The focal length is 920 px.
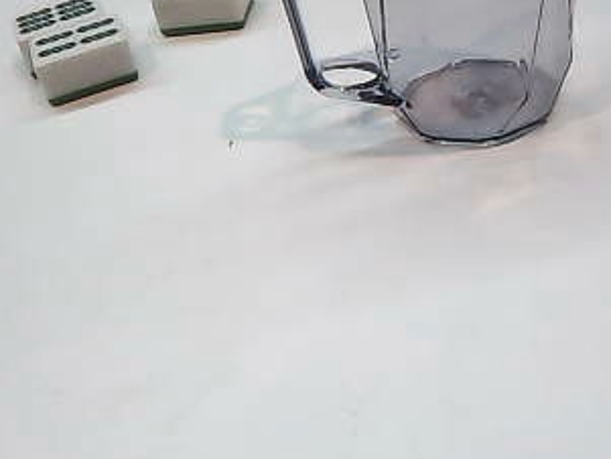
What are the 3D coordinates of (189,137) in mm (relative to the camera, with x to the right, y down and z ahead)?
(-48, -38, 382)

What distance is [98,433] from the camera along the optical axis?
26.7 centimetres

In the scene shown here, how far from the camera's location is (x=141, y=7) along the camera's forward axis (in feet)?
1.62

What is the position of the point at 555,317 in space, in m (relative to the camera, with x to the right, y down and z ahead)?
(0.071, 0.025, 0.266)

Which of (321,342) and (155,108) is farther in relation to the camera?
(155,108)

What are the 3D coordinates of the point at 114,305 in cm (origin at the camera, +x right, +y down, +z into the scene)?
(-6.4, 2.5, 30.8)

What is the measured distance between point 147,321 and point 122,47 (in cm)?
16.5

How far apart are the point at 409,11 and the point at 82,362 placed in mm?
156

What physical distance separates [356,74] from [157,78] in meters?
0.10

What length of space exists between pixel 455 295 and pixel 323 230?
0.187 ft

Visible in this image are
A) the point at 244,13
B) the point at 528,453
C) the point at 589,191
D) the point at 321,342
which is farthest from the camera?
the point at 244,13

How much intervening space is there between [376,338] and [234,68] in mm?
189

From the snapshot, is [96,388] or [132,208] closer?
[96,388]

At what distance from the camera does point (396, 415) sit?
0.823ft

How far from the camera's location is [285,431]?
0.25 m

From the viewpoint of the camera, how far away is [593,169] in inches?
12.39

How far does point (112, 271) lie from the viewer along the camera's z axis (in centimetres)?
32.3

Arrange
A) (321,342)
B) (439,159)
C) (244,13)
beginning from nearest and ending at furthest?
(321,342) → (439,159) → (244,13)

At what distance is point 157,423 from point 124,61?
0.21 metres

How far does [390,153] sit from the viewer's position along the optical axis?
0.34 metres

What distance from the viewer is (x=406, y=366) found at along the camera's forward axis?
0.863ft

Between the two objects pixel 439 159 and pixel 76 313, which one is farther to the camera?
pixel 439 159

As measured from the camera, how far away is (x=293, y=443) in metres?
0.25
